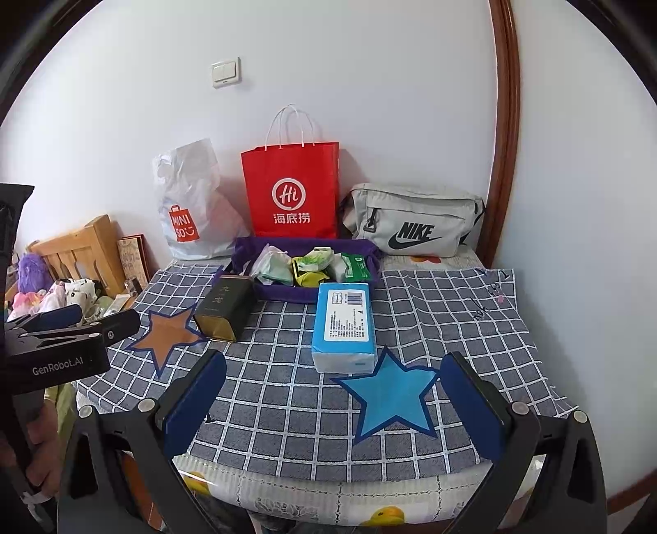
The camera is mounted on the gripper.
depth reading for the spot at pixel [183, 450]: 6.2 cm
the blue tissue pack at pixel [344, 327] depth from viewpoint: 37.5 cm
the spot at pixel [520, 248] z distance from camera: 57.9 cm
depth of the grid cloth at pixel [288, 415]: 31.1 cm
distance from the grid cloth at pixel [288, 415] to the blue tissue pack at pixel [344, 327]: 15.5 cm
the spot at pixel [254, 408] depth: 31.8 cm
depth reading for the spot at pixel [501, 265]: 68.1 cm
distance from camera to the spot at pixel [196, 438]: 26.4 cm
